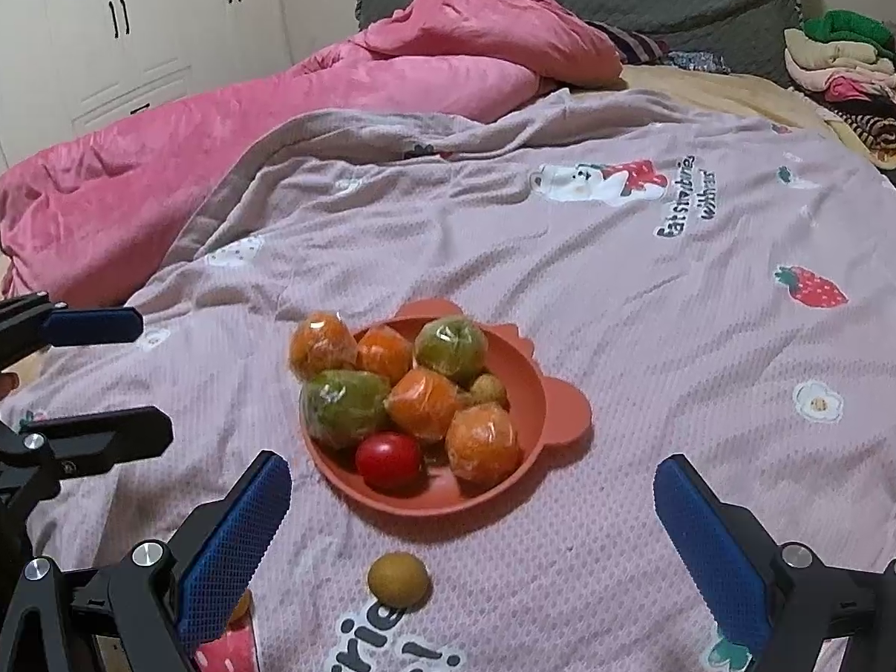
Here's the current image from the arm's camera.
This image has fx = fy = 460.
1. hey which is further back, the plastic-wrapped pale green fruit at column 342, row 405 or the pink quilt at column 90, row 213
The pink quilt is the farther one.
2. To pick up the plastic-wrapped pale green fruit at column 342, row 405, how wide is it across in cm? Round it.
Close to 5 cm.
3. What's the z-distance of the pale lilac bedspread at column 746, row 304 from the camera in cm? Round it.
Looks like 29 cm.
